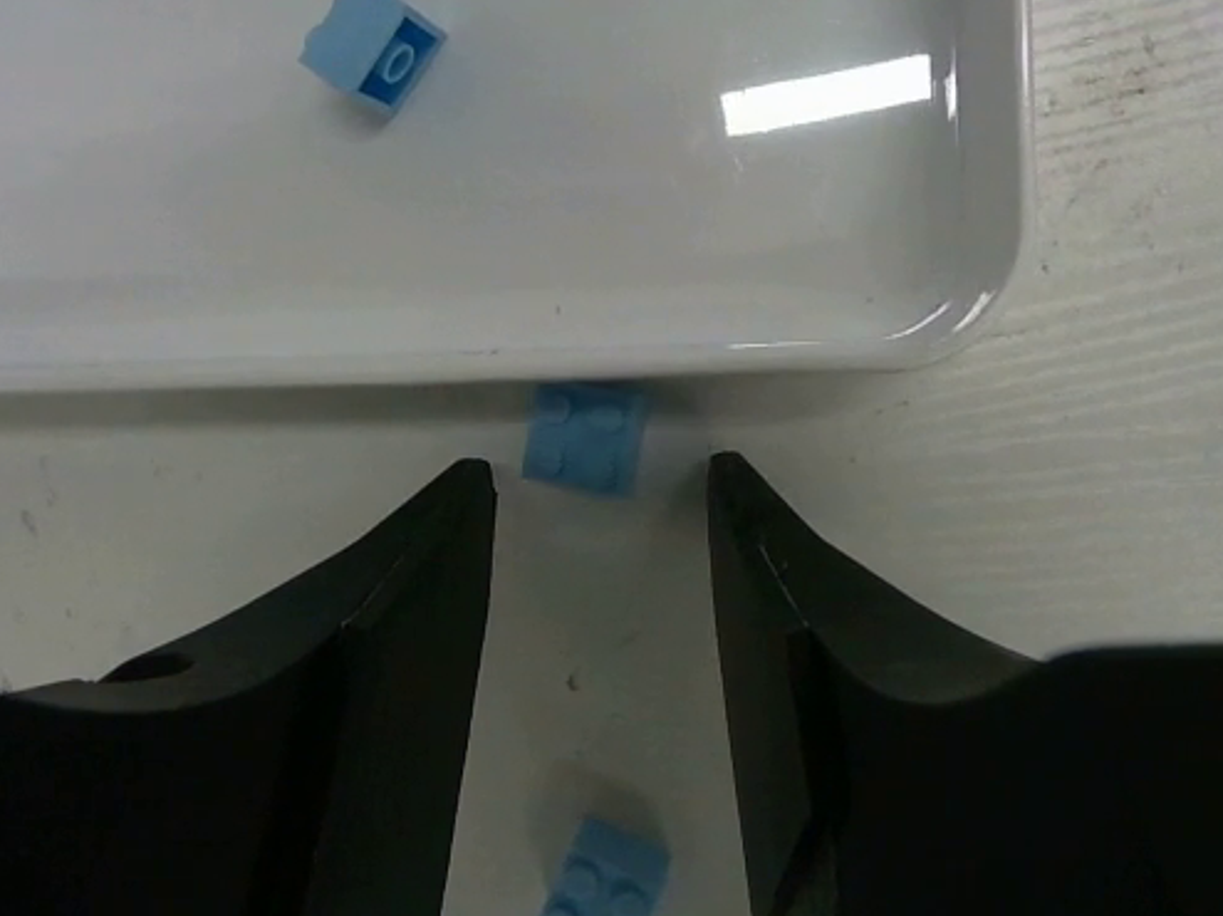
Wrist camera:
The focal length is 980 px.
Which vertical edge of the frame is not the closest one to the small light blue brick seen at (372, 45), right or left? Right.
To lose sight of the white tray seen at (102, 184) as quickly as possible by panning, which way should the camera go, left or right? Right.
